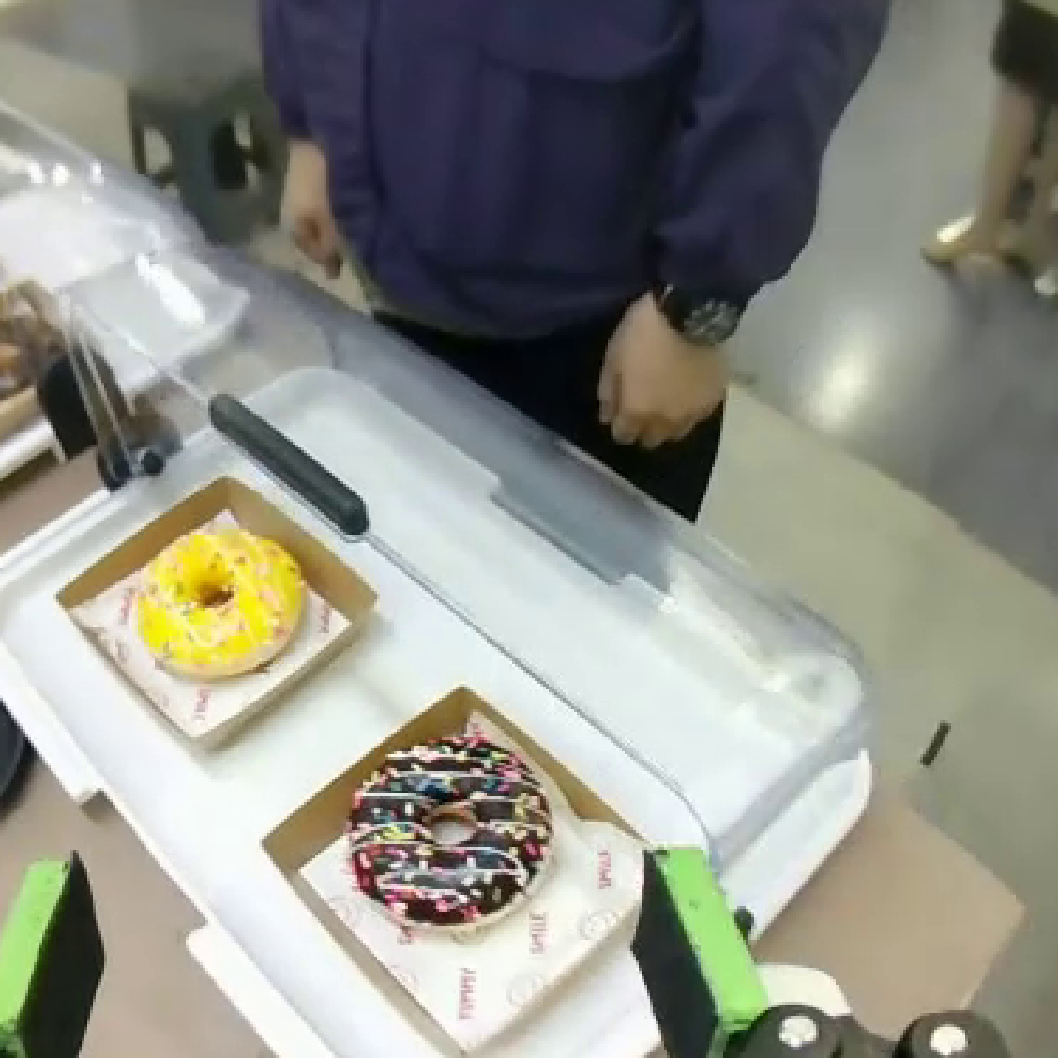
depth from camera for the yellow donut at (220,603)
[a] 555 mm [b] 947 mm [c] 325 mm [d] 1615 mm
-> a
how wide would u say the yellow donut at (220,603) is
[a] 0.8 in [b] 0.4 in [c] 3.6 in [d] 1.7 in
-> c
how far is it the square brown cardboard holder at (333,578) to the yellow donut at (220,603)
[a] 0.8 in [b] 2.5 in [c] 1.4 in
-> b
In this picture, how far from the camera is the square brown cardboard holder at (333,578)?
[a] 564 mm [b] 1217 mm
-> a
